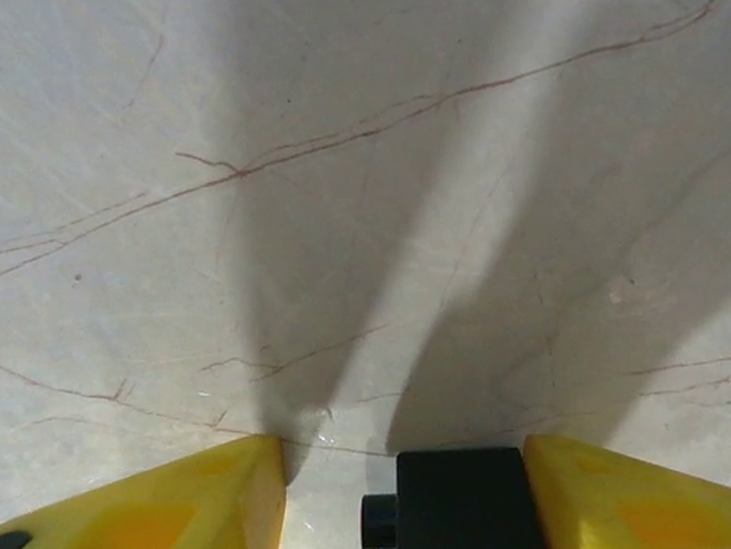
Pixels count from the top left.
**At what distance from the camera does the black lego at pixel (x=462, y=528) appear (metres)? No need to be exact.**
0.08 m

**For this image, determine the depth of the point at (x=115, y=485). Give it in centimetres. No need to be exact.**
8 cm

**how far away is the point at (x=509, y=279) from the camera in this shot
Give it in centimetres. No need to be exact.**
8 cm

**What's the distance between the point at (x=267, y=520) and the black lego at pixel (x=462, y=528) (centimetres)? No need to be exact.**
3 cm

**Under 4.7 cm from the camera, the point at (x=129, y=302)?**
No

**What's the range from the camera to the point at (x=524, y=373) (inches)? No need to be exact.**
4 in

